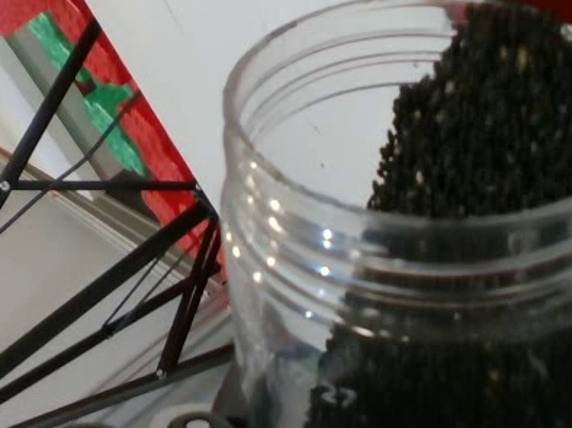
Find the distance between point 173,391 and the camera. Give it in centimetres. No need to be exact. 109
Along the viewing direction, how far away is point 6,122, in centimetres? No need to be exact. 149
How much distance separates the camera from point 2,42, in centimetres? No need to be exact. 116
